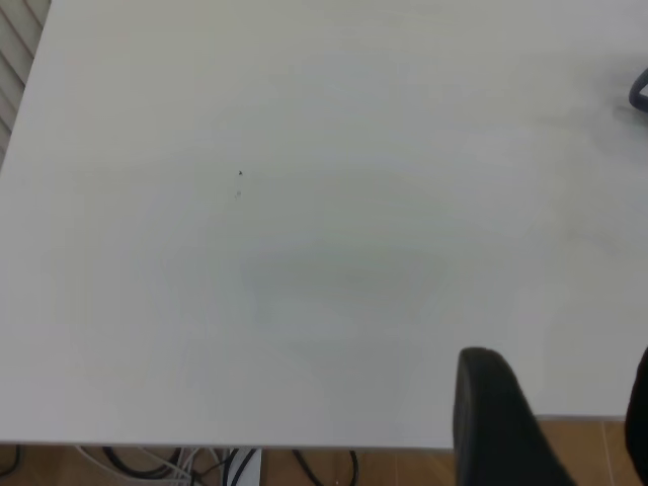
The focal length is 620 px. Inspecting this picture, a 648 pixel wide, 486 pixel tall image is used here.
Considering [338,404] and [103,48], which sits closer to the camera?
[338,404]

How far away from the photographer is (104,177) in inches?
21.88

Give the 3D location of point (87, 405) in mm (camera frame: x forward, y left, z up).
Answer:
(467, 181, -116)

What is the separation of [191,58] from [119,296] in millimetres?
253

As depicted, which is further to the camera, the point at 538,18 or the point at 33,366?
the point at 538,18

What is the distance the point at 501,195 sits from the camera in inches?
21.06

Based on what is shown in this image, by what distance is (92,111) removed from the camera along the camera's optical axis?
1.929 feet

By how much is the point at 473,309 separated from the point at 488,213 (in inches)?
3.52

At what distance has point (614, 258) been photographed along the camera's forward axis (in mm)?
506

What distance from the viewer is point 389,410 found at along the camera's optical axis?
45.8cm

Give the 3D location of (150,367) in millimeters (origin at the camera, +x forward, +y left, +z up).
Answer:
(478, 138, -90)

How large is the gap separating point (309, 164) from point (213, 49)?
0.168m

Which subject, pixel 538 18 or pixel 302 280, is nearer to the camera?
pixel 302 280

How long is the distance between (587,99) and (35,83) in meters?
0.523

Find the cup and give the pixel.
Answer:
(638,87)

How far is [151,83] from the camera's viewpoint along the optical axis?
60.1 cm

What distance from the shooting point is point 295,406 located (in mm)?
462

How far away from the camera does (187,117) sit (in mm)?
582
